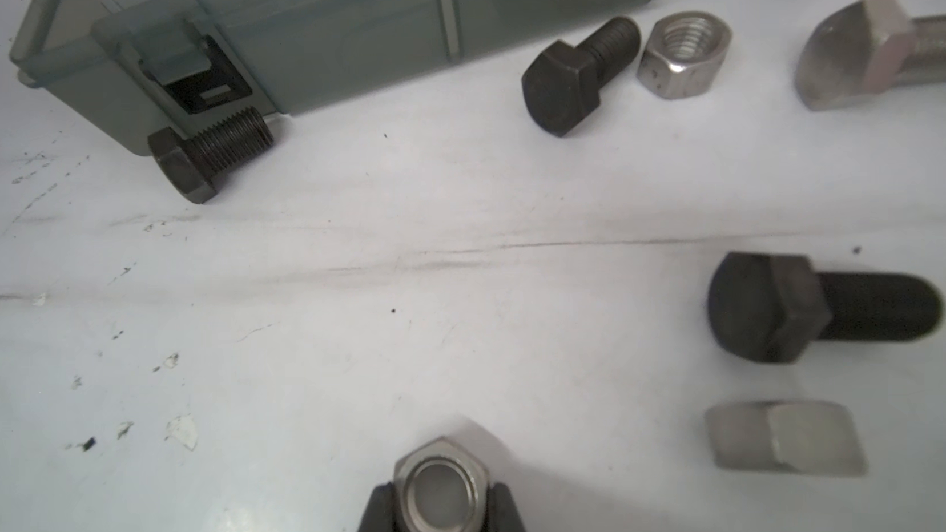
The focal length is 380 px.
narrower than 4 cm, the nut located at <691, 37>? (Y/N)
Y.
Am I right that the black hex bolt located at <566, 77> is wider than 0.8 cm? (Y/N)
Y.
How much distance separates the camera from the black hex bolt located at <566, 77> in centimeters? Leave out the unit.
11.6
